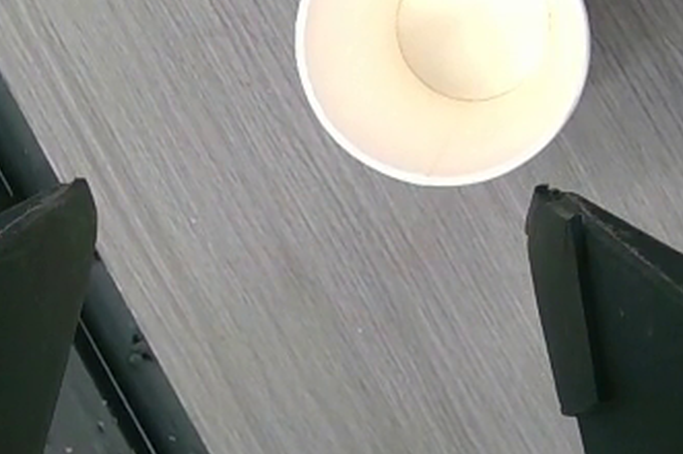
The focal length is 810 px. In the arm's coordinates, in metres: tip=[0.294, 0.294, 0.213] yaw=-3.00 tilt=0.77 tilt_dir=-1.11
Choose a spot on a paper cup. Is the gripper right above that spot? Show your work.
Paper cup: at (440, 17)
Where the gripper would land: (455, 90)
Offset right in the image ≈ -0.007 m
Offset up in the image ≈ 0.029 m
Image right, in the arm's axes = (cos(yaw), sin(yaw)) = (cos(-3.00), sin(-3.00)) = (-0.990, -0.141)
Image up, in the arm's axes = (-sin(yaw), cos(yaw)) = (0.141, -0.990)
Move = offset right · image right + offset up · image up = -0.007 · (-0.990, -0.141) + 0.029 · (0.141, -0.990) = (0.011, -0.028) m
New position = tip + move = (0.294, 0.294) + (0.011, -0.028) = (0.305, 0.266) m
Distance to move = √(0.011² + (-0.028)²) = 0.030 m
Lined up (within 0.02 m)? 0.030 ≥ 0.02, so no
